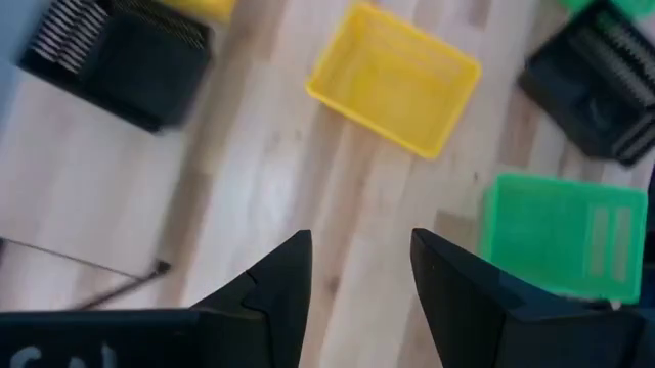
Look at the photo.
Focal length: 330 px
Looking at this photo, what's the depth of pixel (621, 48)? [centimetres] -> That's 35.6 centimetres.
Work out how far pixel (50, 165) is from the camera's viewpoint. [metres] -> The camera is 0.356 metres from pixel (50, 165).
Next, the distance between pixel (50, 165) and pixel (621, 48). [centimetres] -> About 63.2 centimetres, straight-line.
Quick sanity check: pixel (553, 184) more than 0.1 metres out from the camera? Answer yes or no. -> yes
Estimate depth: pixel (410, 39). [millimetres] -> Maybe 356 millimetres.
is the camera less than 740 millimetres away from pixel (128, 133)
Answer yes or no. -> yes
